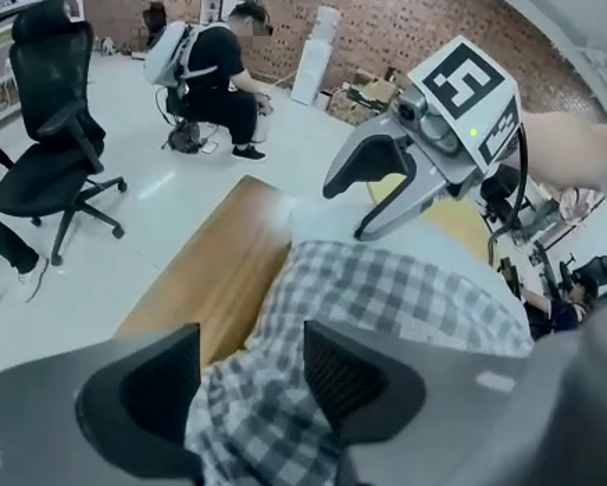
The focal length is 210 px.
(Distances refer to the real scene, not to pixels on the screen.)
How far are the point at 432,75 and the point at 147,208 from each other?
127.6cm

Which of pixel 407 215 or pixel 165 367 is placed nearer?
pixel 165 367

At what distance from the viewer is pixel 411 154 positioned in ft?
0.608

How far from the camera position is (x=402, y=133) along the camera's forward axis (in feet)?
0.622

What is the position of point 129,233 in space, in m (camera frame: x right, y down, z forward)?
(-0.885, -0.031, 0.863)

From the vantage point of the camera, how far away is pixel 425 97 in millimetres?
153

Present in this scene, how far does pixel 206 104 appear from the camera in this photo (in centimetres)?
95.0

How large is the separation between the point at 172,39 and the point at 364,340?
4.231 ft

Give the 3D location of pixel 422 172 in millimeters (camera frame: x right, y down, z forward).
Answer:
(110, -60, 180)

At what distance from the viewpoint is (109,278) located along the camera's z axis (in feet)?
2.389

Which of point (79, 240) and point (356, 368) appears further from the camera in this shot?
point (79, 240)

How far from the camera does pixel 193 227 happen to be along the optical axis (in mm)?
1016

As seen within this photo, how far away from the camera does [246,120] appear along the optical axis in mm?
1122

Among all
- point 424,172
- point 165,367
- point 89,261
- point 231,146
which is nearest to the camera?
point 165,367

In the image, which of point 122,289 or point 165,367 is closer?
point 165,367

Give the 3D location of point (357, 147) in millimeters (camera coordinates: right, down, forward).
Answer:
(61, -100, 216)

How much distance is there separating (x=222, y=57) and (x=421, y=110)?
1.080m

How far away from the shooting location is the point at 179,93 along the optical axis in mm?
855

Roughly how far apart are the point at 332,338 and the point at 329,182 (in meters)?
0.187

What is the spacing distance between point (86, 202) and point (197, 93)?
923mm

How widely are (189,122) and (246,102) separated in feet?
1.358

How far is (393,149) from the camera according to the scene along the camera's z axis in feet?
0.676

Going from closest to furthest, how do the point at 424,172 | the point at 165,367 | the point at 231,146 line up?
the point at 165,367 < the point at 424,172 < the point at 231,146
